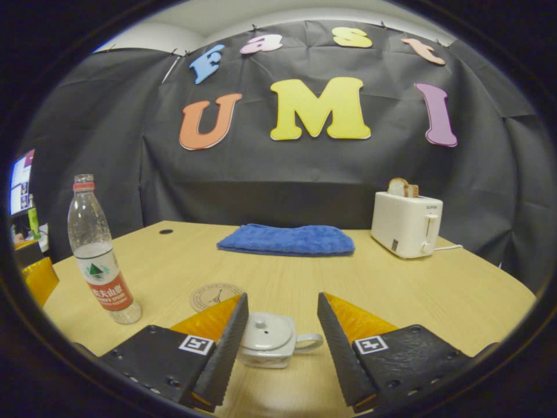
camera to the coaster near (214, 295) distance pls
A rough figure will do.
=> 26 cm
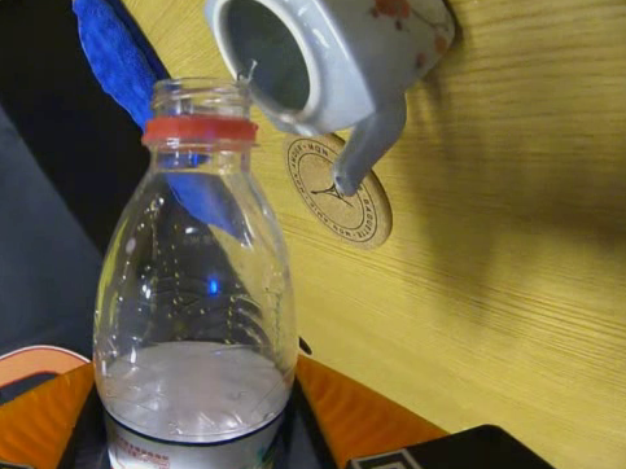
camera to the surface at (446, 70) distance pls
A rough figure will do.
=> 14 cm
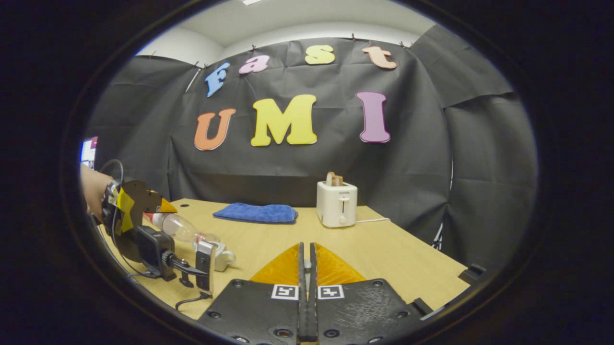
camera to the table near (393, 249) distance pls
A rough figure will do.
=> 35 cm
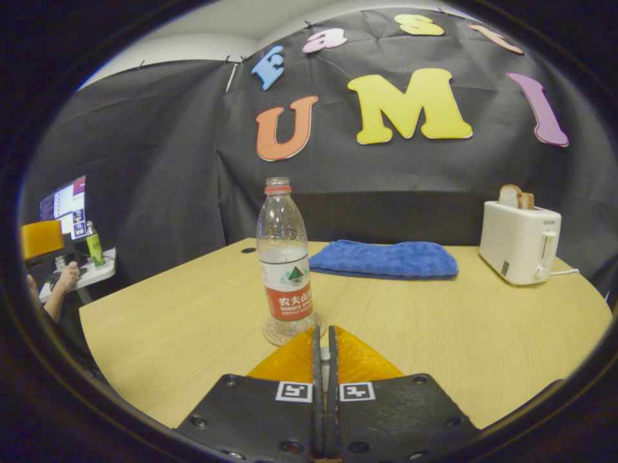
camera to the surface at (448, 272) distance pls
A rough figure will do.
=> 35 cm
